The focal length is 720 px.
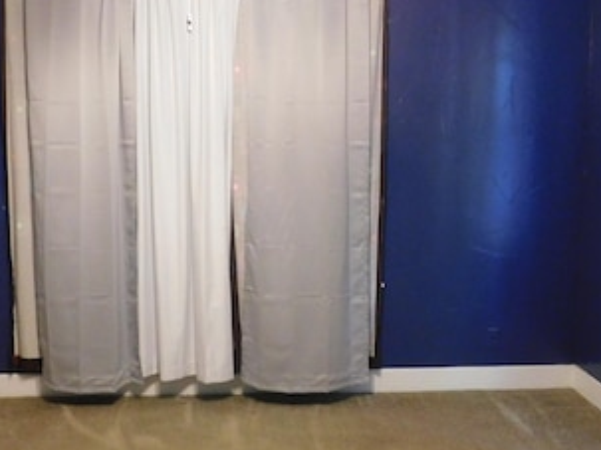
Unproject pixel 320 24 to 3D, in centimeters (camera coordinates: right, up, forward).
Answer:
(9, 99, 356)

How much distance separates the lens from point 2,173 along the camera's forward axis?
363cm

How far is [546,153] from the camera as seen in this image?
13.0 feet

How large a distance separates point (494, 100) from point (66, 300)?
247 cm

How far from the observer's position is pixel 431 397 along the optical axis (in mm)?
3974

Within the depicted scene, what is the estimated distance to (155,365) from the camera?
376cm

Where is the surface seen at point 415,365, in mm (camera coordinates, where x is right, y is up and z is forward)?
(622, -775, 4034)

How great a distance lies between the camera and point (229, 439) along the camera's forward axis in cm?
338

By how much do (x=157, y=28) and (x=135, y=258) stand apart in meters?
1.17

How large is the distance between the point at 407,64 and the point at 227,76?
0.95 m

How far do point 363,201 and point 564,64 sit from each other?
1289mm

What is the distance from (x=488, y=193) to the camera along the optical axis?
3950mm

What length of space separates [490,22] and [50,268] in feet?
8.55

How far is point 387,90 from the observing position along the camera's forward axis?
378 centimetres

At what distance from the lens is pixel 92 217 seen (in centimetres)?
354

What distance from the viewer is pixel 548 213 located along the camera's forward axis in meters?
4.01

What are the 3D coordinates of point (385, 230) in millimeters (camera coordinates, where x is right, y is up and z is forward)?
(446, -31, 3894)

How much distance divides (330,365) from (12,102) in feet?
7.00
